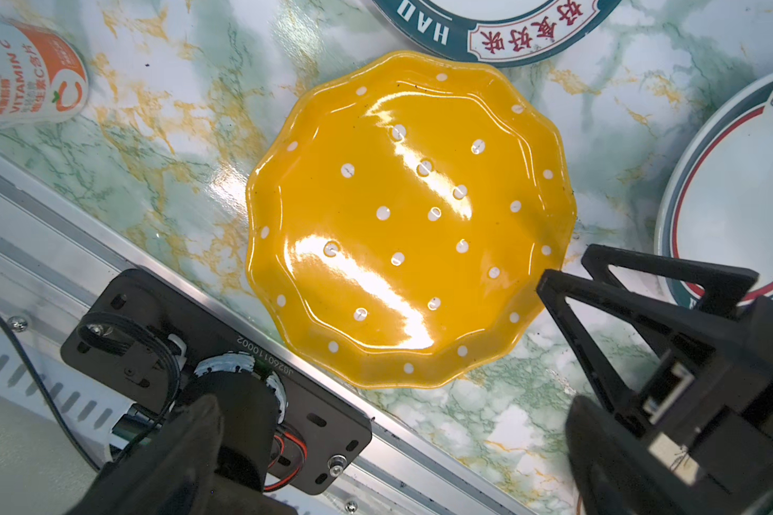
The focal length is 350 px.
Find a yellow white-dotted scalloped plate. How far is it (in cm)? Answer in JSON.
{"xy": [404, 224], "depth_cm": 22.8}
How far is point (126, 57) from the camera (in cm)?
18.8
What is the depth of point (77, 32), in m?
0.183
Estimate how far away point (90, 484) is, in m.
0.247
